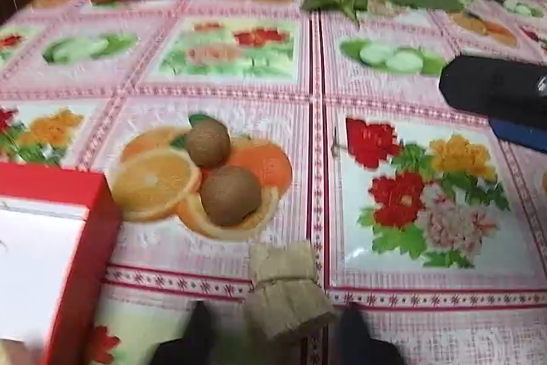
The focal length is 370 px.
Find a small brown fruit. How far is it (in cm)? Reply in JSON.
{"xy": [232, 190], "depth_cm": 14.9}
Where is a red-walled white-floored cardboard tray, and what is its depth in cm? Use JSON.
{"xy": [7, 253], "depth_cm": 13.4}
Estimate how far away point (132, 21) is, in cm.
27.6
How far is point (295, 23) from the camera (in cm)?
27.5
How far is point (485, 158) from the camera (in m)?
0.193
